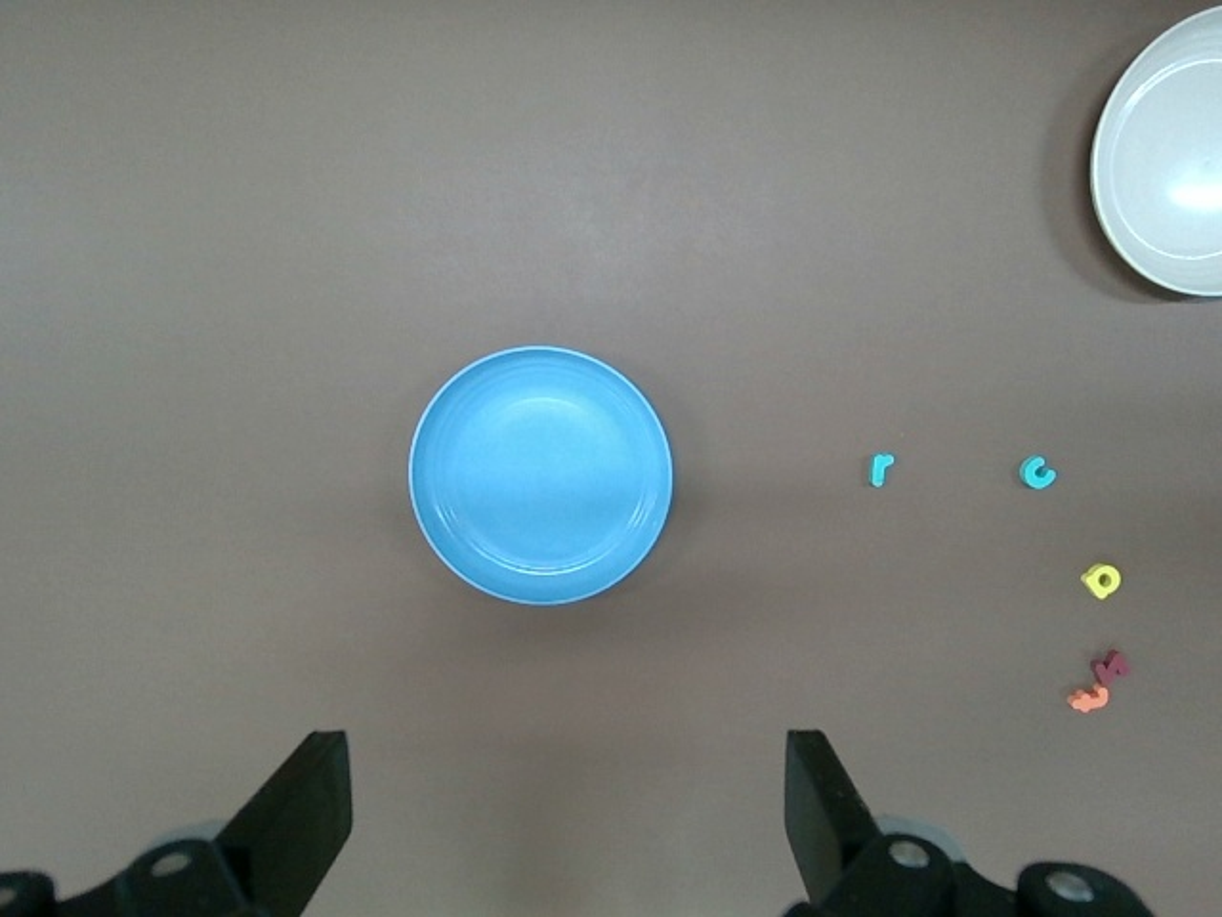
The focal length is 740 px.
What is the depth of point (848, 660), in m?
0.609
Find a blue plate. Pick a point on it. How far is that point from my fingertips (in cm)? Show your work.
Where the fingertips would meet: pixel (570, 746), depth ~ 16.4 cm
Blue plate: pixel (541, 453), depth ~ 57.0 cm
Forward = object depth - fingertip depth = 57.0 - 16.4 = 40.6 cm
Right of the fingertips ~ -4.8 cm
Down from the fingertips ~ -7.2 cm
Distance = sqrt(forward**2 + right**2 + down**2) = sqrt(40.6**2 + (-4.8)**2 + (-7.2)**2) = 41.5 cm
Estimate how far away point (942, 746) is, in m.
0.623
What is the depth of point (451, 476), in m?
0.567
